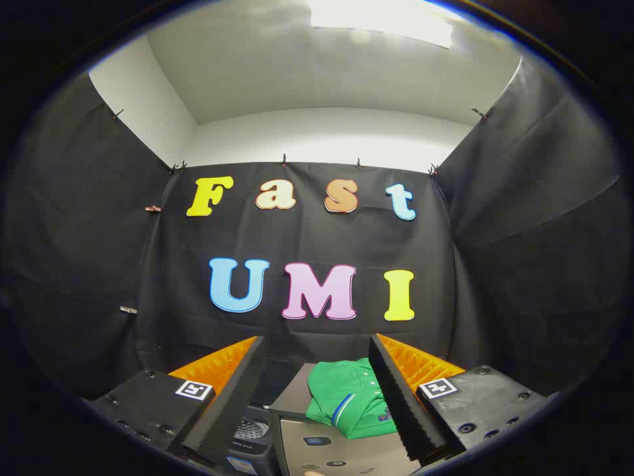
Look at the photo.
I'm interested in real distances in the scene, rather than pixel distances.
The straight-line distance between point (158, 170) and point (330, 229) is 131.3cm.
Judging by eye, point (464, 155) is 89.3cm from the camera.
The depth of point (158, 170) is 117.6cm.
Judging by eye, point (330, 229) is 117.7cm from the camera.
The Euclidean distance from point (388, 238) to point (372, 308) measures 44.4cm.
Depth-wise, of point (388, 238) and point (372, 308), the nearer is point (372, 308).
